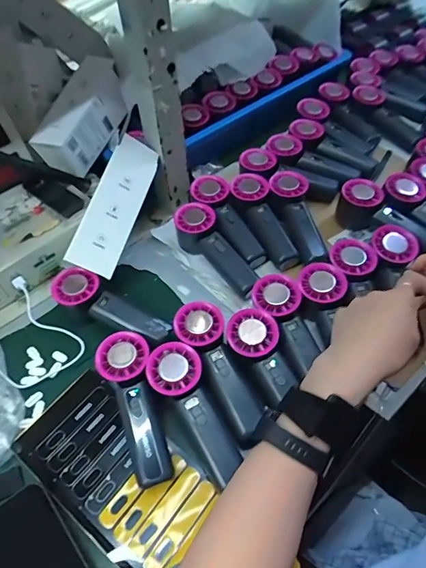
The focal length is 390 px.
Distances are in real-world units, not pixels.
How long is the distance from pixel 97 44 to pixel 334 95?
43.9cm

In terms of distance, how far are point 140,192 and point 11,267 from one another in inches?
7.60

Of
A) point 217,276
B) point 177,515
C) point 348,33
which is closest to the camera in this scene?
point 177,515

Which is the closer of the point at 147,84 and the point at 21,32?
the point at 147,84

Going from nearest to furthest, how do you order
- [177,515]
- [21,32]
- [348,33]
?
1. [177,515]
2. [21,32]
3. [348,33]

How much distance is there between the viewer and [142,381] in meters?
0.41

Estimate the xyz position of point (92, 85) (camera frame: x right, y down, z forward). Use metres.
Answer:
(-0.186, -0.305, 0.600)

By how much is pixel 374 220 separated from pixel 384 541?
1.318ft

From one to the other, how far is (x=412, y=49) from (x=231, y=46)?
1.499 ft

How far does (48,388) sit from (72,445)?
76 millimetres

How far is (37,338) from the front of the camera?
493 millimetres

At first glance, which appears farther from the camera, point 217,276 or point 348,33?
point 348,33

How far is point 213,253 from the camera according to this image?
0.53m

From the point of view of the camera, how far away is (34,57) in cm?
57.4

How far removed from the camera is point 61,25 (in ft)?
2.04

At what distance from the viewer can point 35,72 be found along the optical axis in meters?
0.58

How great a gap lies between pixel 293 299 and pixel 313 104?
42.1cm

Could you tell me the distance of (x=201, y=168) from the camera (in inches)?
26.99

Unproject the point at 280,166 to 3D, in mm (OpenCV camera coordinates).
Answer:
(109, -187, 622)

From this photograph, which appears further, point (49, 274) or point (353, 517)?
point (49, 274)

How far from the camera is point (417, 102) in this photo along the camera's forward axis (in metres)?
0.80

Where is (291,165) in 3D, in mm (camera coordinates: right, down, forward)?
(127, -191, 629)

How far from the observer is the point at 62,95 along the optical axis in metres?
0.60
